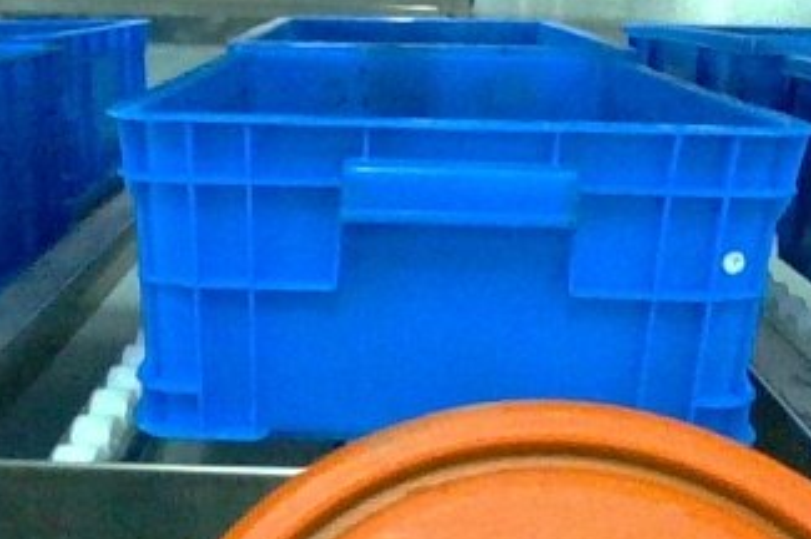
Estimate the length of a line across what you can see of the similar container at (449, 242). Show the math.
Actual size ≈ 29.2 cm
Endpoints: (140, 242), (772, 242)
Size in pixels = 772 − 140 = 632 px
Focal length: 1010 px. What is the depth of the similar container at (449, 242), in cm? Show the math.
Depth = focal length × actual size ÷ size in pixels = 1010 × 29.2 ÷ 632 = 46.7 cm
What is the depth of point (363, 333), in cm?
47.8
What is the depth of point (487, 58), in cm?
82.9
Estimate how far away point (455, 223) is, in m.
0.439
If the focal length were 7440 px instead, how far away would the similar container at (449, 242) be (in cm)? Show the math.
Depth = focal length × actual size ÷ size in pixels = 7440 × 29.2 ÷ 632 = 343.7 cm
